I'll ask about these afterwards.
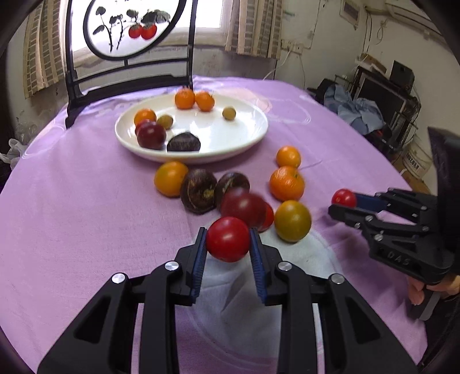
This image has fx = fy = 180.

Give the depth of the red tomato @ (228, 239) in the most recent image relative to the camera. About 104 mm.
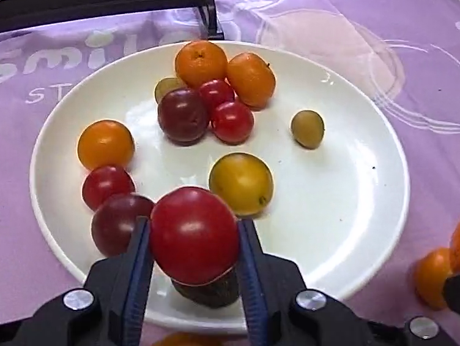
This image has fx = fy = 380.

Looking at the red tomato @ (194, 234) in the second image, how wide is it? About 26 mm.
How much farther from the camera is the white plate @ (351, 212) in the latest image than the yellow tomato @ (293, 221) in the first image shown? 82 mm.
